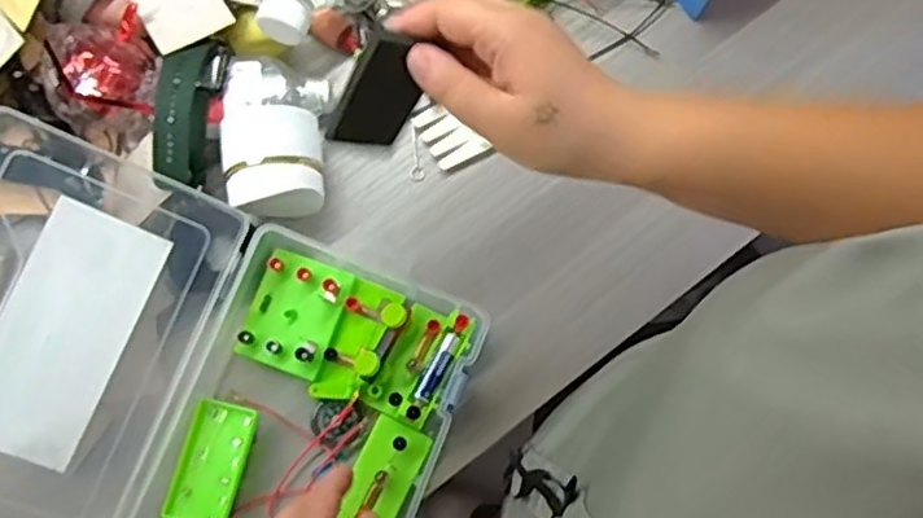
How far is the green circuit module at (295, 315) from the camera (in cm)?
51.7
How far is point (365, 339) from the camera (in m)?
0.50
